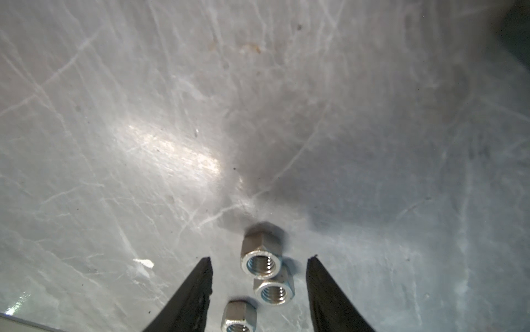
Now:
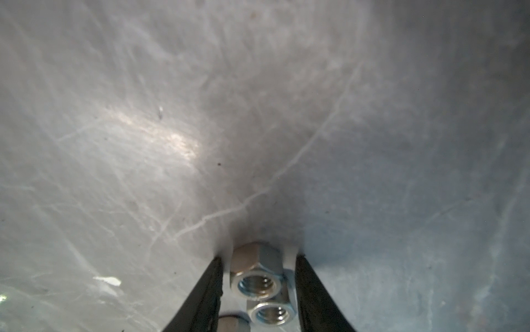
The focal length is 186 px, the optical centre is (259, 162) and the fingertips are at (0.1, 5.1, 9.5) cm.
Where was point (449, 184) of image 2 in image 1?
[410, 186]
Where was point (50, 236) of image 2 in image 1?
[107, 222]
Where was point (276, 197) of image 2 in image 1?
[276, 194]
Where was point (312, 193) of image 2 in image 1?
[303, 191]
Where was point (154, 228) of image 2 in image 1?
[184, 218]
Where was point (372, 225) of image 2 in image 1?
[353, 219]
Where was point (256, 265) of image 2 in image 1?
[260, 246]
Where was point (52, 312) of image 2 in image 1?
[96, 290]
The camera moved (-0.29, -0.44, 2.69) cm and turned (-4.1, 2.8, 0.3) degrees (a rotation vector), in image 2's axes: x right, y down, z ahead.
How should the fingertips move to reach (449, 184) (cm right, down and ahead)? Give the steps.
Same point in image 1: (410, 186)
Lens distortion: small
Without the rotation = (410, 186) rotated by (4.1, -2.8, -0.3) degrees = (395, 171)
Disparity in x = 395 - 449 = -54 px
Pixels from centre = 395 - 259 = 136 px
Depth = (focal length · move right - pixels from centre · move ahead) / disparity = (186 · (-0.29) - 136 · 2.69) / (-54) = (-53.94 - 365.84) / (-54) = -419.78 / (-54) = 7.8 cm
Right of the camera = (x - centre x) · depth / focal length = (449 - 259) · 7.8 / 186 = 8.0 cm
Down from the camera = (y - centre y) · depth / focal length = (184 - 162) · 7.8 / 186 = 0.9 cm
From the fingertips = (right, down, depth) - fingertips = (8.0, 0.9, 7.8) - (0.1, 5.1, 9.5) = (7.9, -4.2, -1.7) cm
If I closed now, would that point be between the fingertips? no
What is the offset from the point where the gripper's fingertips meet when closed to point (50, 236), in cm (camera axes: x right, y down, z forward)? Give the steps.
Same point in image 1: (107, 222)
Lens distortion: small
Without the rotation = (107, 222) rotated by (4.1, -2.8, -0.3) degrees = (95, 211)
Disparity in x = 95 - 50 = 45 px
Pixels from centre = 95 - 259 = -164 px
Depth = (focal length · move right - pixels from centre · move ahead) / disparity = (186 · (-0.29) - (-164) · 2.69) / 45 = (-53.94 - (-441.16)) / 45 = 387.22 / 45 = 8.6 cm
Right of the camera ≈ -9.7 cm
Down from the camera ≈ 3.2 cm
From the fingertips = (right, down, depth) - fingertips = (-9.7, 3.2, 8.6) - (0.1, 5.1, 9.5) = (-9.8, -1.9, -0.9) cm
If I closed now, would that point be between the fingertips? no
